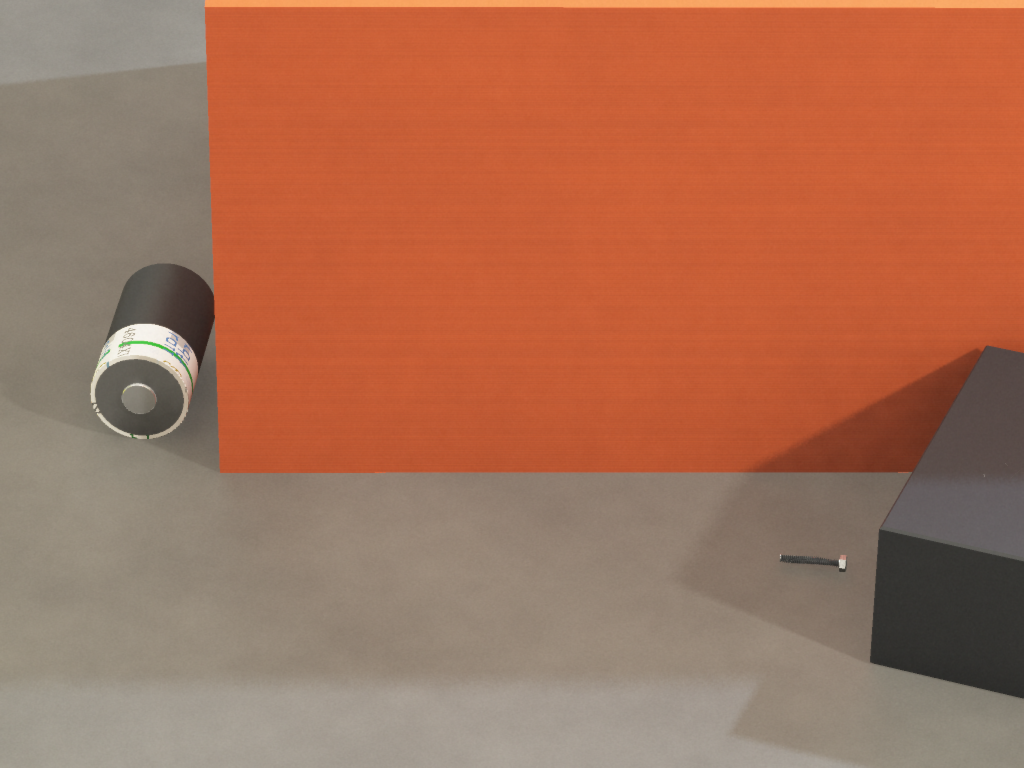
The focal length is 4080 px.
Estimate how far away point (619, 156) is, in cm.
127.9
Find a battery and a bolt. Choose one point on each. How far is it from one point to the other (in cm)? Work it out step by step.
Battery: at (153, 351), depth: about 134.1 cm
Bolt: at (817, 561), depth: about 129.3 cm
Difference across the image: about 22.5 cm
Depth difference = 134.1 - 129.3 = 4.8 cm
Straight-line distance = sqrt(difference across the image^2 + depth difference^2) = sqrt(22.5^2 + 4.8^2) = 23.0 cm
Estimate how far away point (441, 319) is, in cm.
130.9
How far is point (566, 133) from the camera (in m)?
1.275
